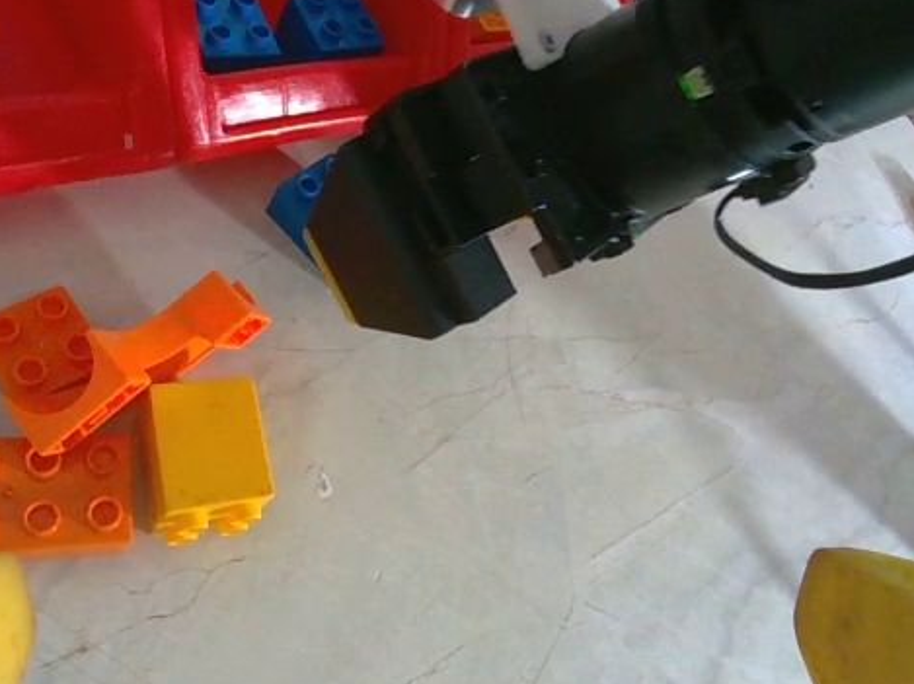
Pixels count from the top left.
> To crop this photo so the orange six-stud brick at pixel x=38, y=488 is cut out but the yellow brick at pixel x=207, y=455 stays in, which side should be trimmed: right or left? Return JSON.
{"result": "left"}
> With the camera looking straight north, which compass direction, east or west, leads from the yellow brick at pixel x=207, y=455 toward the orange six-stud brick at pixel x=38, y=488? Return JSON.
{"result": "west"}
